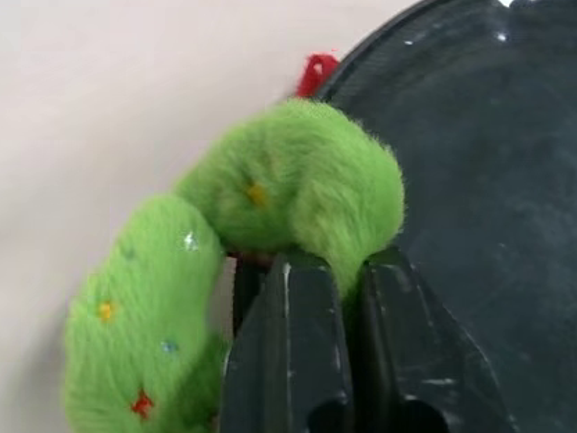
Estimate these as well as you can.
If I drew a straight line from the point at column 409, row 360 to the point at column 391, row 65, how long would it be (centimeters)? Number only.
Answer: 8.9
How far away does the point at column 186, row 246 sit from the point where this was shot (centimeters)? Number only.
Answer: 9.6
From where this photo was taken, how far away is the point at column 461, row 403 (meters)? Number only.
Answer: 0.063
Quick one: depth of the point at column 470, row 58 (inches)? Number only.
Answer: 5.6
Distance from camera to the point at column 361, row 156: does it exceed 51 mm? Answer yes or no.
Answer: yes
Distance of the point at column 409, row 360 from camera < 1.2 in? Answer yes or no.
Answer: no
